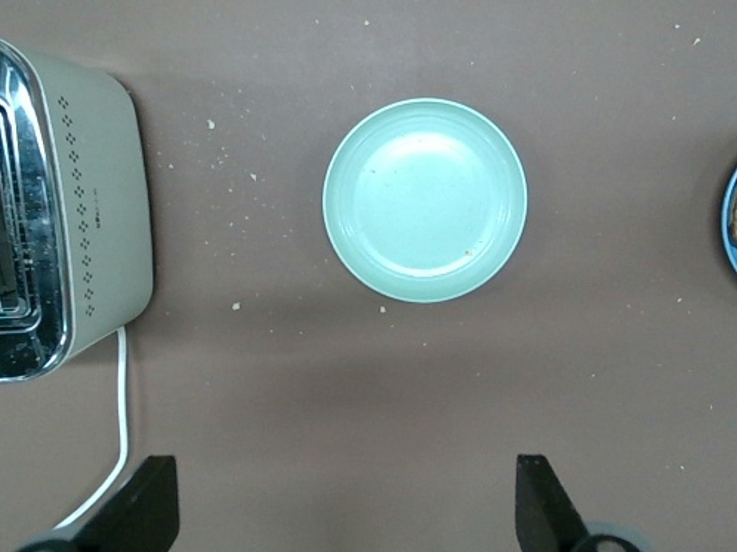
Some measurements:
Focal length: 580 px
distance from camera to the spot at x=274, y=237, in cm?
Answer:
58.4 centimeters
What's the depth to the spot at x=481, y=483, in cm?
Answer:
63.4 centimeters
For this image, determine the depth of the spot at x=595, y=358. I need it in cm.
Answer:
60.3 centimeters
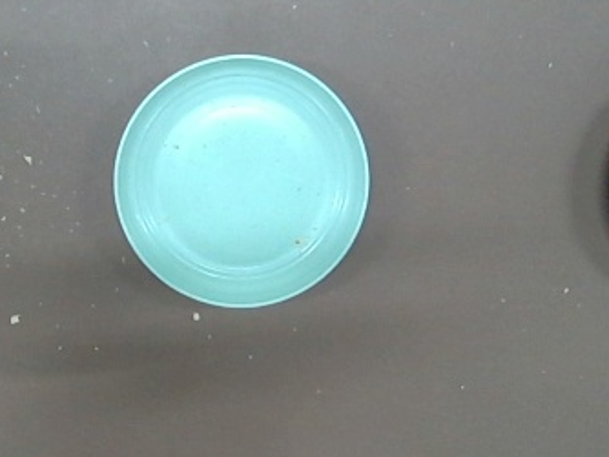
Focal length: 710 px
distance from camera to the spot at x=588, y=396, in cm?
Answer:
64.1 centimeters
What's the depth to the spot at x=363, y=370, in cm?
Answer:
61.0 centimeters
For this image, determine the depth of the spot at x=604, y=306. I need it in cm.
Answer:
62.8 centimeters
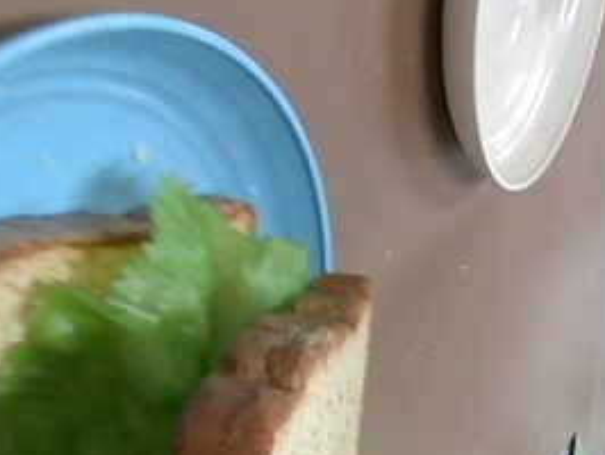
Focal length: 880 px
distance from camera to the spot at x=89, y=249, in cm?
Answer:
20.6 centimeters
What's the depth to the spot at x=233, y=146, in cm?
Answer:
26.3 centimeters
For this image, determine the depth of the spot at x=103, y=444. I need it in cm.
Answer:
19.7 centimeters
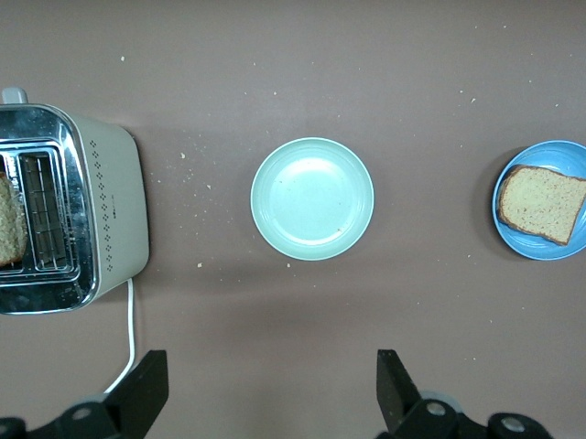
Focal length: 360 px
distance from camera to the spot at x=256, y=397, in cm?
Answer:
63.6 centimeters
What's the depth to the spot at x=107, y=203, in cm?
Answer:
45.1 centimeters
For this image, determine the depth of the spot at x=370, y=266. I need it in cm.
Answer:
60.8 centimeters
